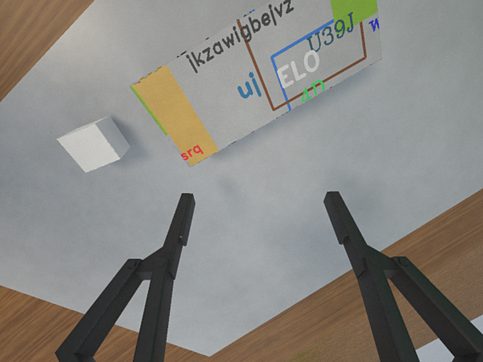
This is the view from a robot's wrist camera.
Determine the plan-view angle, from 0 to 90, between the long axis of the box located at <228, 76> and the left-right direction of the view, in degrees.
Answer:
27
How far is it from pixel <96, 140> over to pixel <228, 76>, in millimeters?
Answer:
102
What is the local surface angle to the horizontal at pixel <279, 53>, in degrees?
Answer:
0
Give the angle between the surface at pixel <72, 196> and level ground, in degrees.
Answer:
0
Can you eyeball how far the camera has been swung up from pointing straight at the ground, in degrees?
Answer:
31
